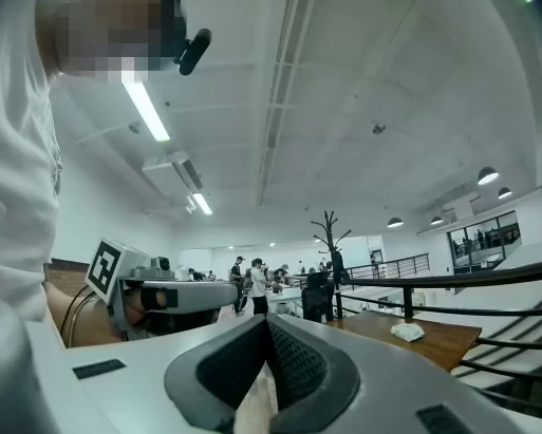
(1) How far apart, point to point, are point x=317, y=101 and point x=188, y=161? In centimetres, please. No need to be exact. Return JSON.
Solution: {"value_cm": 220}
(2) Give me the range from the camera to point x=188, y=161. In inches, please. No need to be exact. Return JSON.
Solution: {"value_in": 86}
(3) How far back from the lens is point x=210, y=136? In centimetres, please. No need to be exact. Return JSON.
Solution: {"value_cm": 252}
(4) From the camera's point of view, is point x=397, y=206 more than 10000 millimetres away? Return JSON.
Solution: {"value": false}
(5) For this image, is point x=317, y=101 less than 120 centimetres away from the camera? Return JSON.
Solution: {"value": false}
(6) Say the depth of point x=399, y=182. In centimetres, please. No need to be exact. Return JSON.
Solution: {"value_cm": 431}
